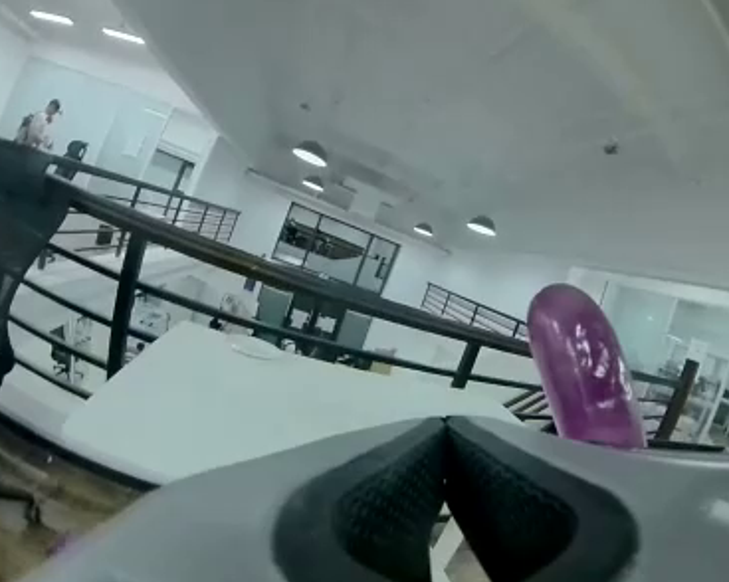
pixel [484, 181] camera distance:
4.9 m
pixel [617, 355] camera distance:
0.1 m
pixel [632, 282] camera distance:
4.0 m
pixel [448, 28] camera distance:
2.3 m
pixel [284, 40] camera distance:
3.1 m
